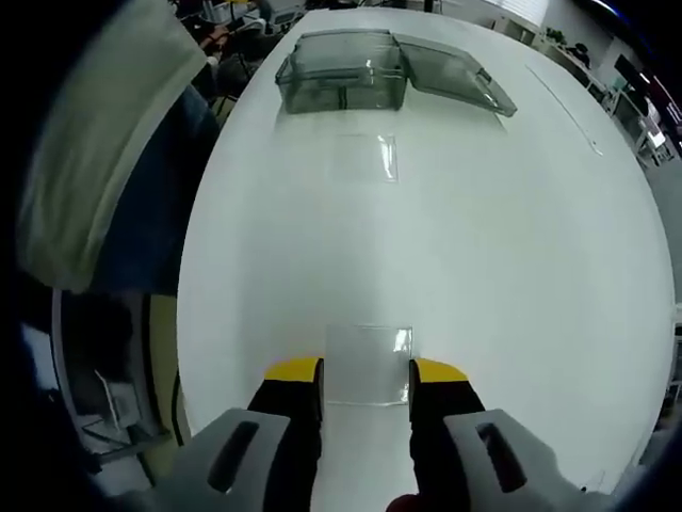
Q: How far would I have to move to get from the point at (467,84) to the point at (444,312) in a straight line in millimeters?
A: Around 263 millimeters
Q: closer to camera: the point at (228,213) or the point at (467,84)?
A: The point at (228,213)
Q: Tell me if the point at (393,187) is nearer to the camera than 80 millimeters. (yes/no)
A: No
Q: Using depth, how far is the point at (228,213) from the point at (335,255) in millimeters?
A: Around 93 millimeters
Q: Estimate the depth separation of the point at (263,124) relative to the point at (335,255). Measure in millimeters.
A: Around 40 millimeters
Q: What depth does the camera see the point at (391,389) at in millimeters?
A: Around 116 millimeters
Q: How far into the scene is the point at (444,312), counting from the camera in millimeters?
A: Around 129 millimeters
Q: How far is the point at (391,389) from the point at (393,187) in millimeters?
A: Around 134 millimeters
